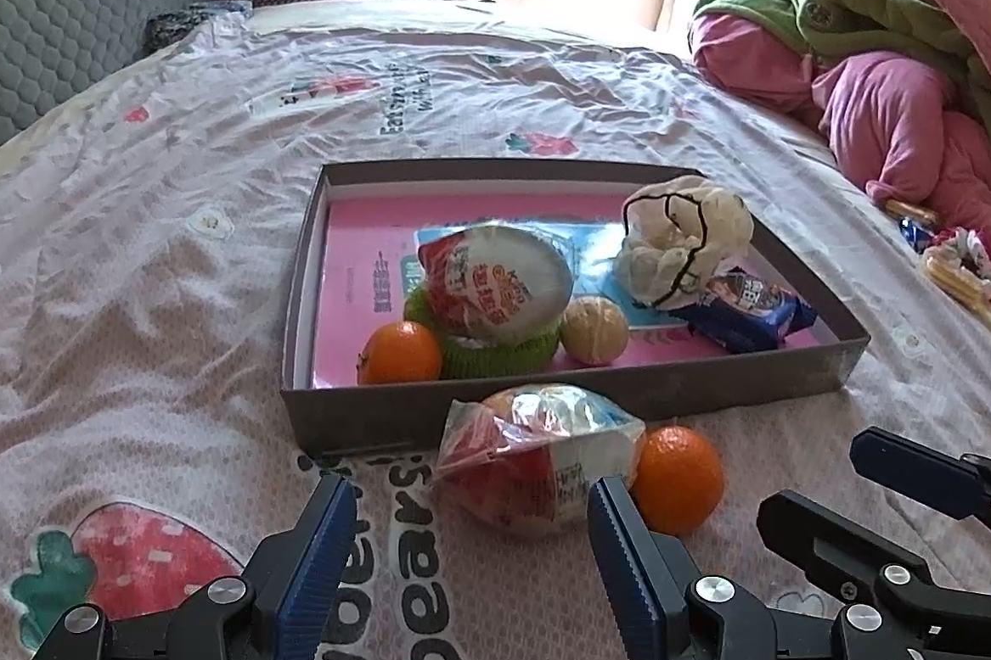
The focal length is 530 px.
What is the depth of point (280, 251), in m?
0.307
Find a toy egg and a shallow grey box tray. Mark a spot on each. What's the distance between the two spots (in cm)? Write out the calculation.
Toy egg: pixel (595, 331), depth ≈ 22.9 cm
Shallow grey box tray: pixel (397, 415), depth ≈ 19.8 cm
Difference across the image ≈ 8.9 cm
Depth difference = 22.9 - 19.8 = 3.1 cm
Straight-line distance = sqrt(difference across the image^2 + depth difference^2) = sqrt(8.9^2 + 3.1^2) = 9.4 cm
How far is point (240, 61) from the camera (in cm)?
64.4
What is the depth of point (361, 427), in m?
0.199
